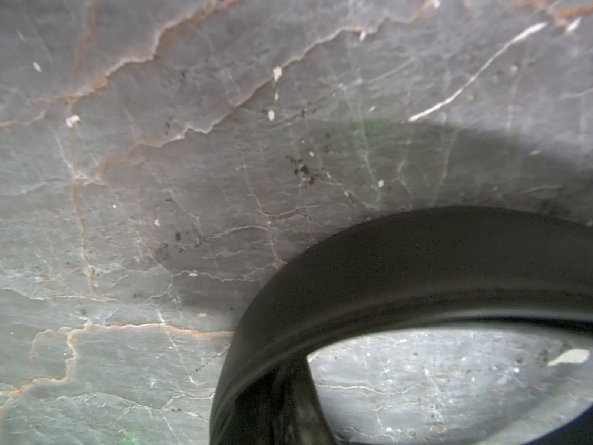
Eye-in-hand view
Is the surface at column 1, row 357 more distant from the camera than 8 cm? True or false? true
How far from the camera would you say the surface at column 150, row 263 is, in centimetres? Roughly 8.8 cm.
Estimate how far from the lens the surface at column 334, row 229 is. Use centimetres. Looks like 8.0 cm.
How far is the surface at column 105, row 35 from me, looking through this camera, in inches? About 2.3 in from the camera.
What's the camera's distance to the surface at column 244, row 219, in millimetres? Approximately 80 mm.
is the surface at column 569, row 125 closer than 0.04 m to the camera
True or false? false
